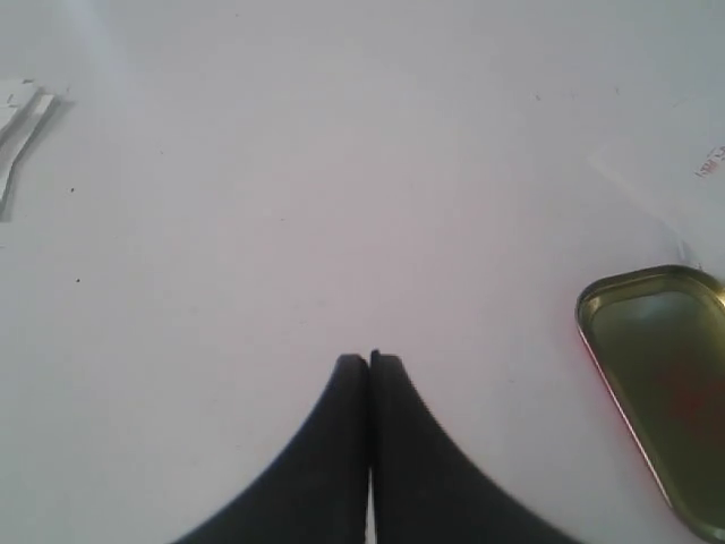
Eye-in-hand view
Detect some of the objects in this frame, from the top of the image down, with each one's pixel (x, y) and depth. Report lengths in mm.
- white paper: [673, 168]; 355 mm
- green metal tray: [655, 337]; 285 mm

